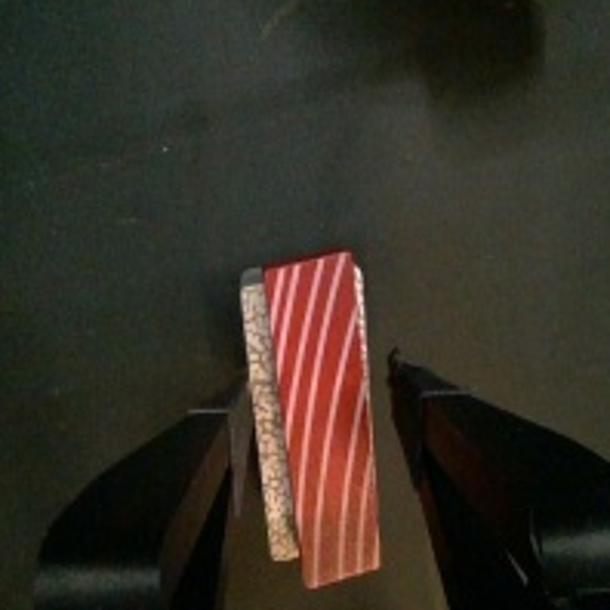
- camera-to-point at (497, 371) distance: 17.3 cm
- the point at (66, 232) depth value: 15.4 cm
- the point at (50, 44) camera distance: 14.7 cm
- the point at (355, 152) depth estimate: 15.8 cm
